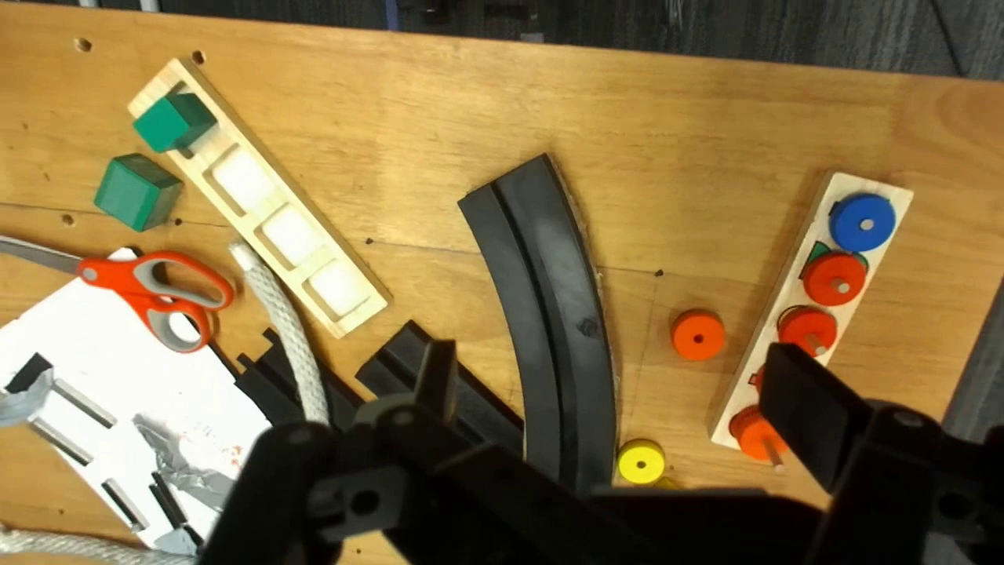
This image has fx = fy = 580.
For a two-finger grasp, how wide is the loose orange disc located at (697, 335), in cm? 3.8 cm
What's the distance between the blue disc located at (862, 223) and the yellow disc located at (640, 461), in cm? 23.5 cm
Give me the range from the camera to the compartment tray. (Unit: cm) 42.1 cm
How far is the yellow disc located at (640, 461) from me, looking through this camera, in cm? 46.0 cm
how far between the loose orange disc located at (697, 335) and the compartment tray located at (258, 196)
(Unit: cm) 33.8 cm
